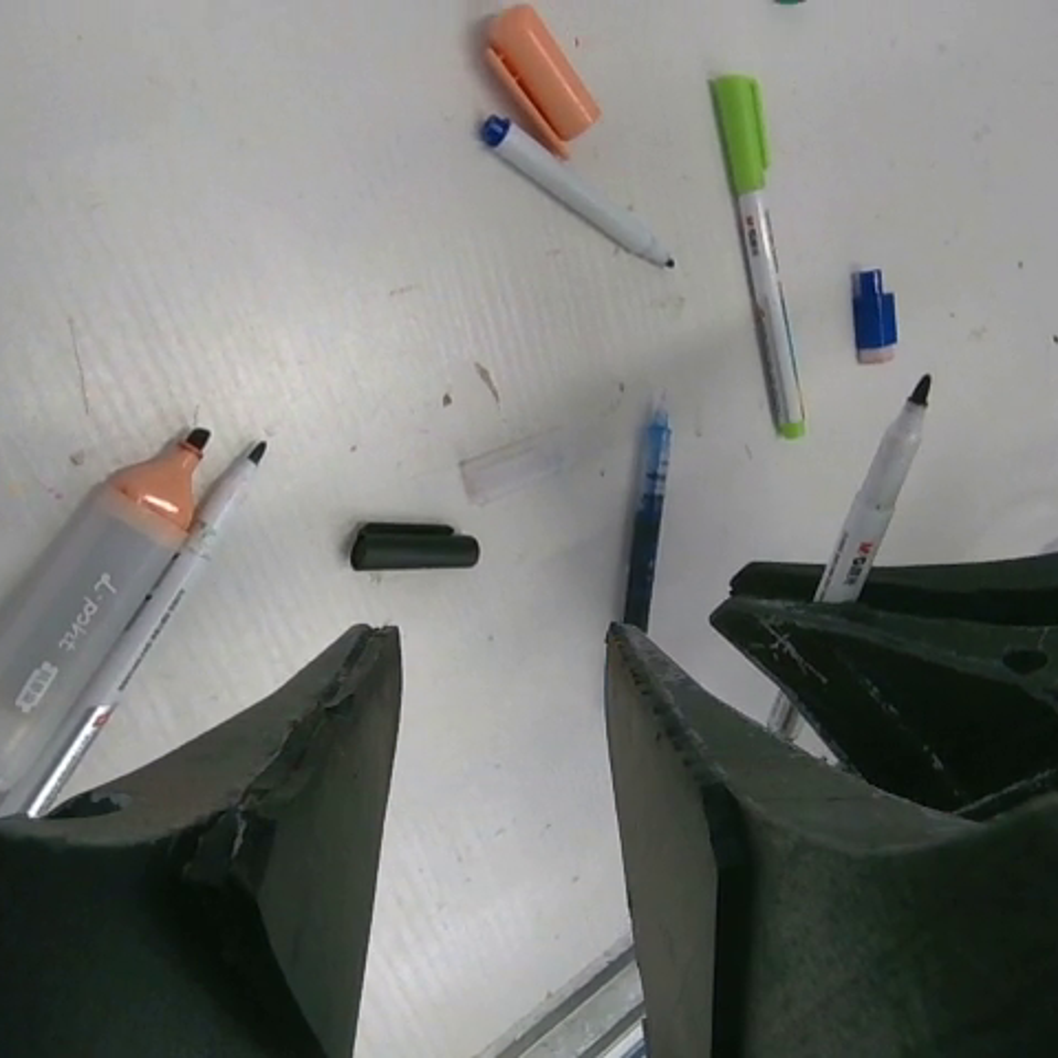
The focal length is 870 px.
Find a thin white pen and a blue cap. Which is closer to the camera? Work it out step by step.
Thin white pen: at (501, 133), depth: about 26.6 cm
Blue cap: at (873, 307), depth: about 37.2 cm
Depths: 26.6 < 37.2
Answer: thin white pen
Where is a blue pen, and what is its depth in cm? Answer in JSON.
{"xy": [657, 435], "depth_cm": 32.0}
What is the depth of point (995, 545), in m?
0.469
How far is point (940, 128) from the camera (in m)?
0.396
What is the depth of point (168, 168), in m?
0.224
